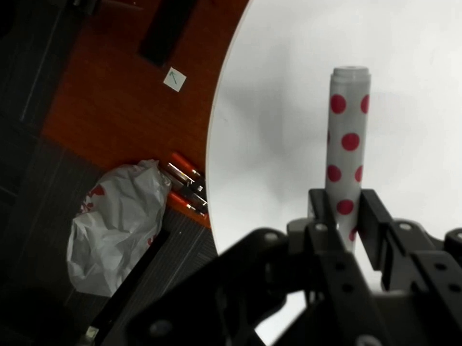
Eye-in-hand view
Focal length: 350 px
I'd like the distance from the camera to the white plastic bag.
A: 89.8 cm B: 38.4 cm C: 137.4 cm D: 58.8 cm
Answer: A
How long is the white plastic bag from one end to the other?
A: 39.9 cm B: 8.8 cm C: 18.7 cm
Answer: A
